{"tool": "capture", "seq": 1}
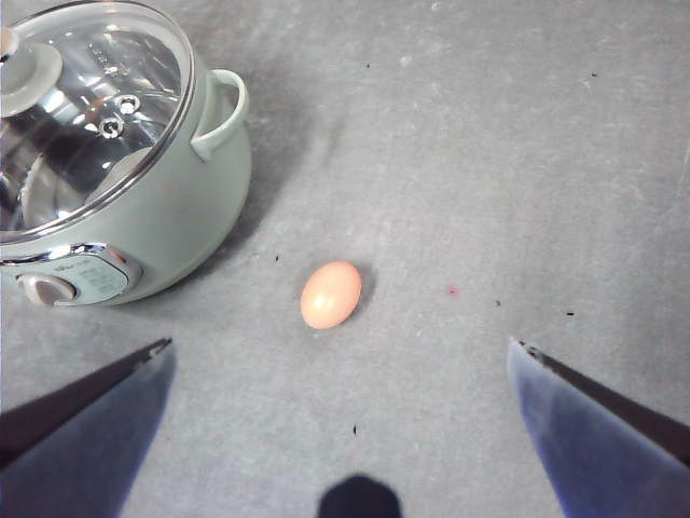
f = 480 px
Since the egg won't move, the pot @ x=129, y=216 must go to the right in the image to meet it.
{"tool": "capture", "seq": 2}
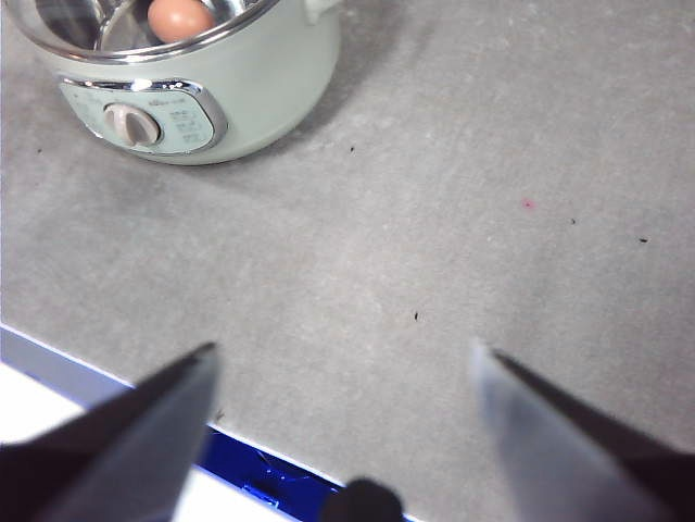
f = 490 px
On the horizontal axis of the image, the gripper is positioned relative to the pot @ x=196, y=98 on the right.
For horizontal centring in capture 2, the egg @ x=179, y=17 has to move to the right.
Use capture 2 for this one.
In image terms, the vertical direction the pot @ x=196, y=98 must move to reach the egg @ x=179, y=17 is up.
